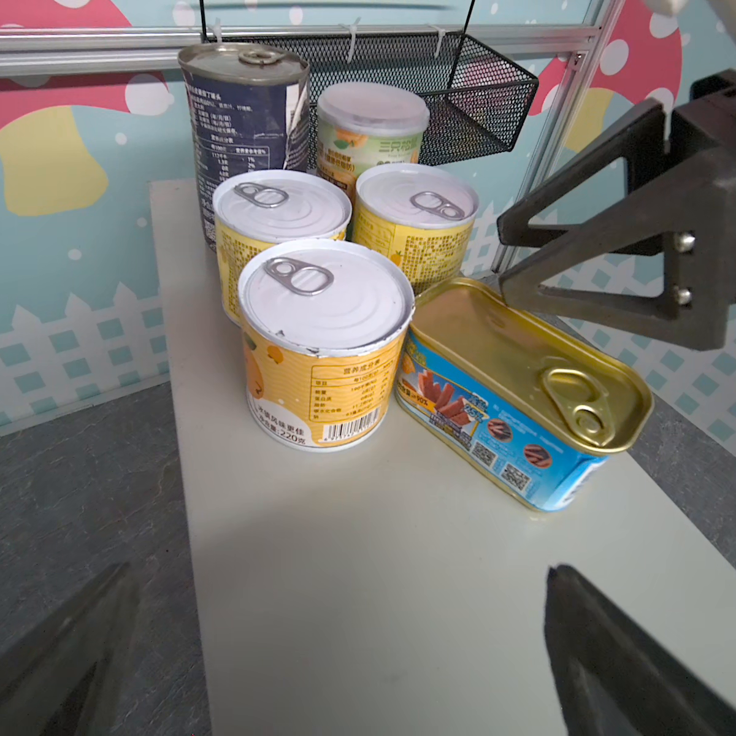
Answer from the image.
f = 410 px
Measured left/right from the fingertips, the white-lidded yellow can at (371, 127) sits 2 centimetres right.
Moving straight along its axis, the tool tip reaches the level of the white-lidded yellow can at (371, 127) after 23 centimetres.
To line the gripper up with the white-lidded yellow can at (371, 127) in its own frame, it must move 9 centimetres up.
